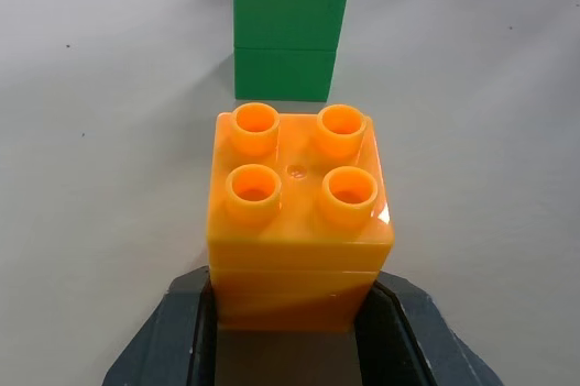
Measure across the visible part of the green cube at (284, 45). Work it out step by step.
Real size: about 3.2 cm
Edge pixels: (233, 45), (337, 45)
Size in pixels = 337 - 233 = 104 px
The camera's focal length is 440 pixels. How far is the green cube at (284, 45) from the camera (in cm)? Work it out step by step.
Depth = focal length * real size / size in pixels = 440 * 3.2 / 104 = 13.5 cm
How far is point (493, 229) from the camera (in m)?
0.113
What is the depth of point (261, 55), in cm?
13.9
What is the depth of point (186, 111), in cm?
14.7
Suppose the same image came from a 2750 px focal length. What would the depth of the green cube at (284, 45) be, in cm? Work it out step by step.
Depth = focal length * real size / size in pixels = 2750 * 3.2 / 104 = 84.6 cm
